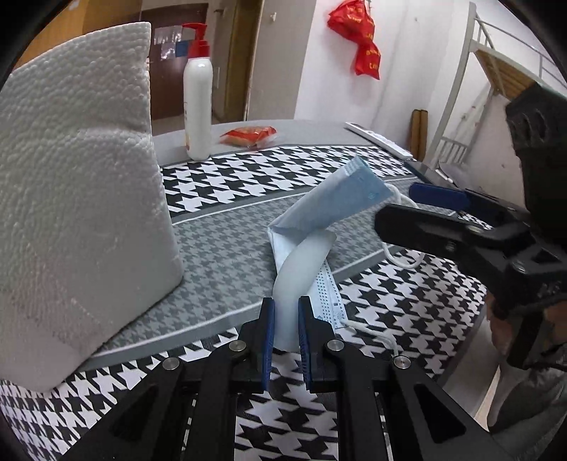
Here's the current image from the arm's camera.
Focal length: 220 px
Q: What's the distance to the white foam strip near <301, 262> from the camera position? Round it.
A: 14 centimeters.
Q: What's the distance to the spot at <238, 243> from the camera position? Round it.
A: 18 centimeters.
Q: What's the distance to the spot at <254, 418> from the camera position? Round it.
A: 10 centimeters.
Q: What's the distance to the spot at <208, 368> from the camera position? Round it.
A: 6 centimeters.
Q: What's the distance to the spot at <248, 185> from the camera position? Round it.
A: 24 centimeters.
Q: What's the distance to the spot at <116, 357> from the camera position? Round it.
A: 10 centimeters.
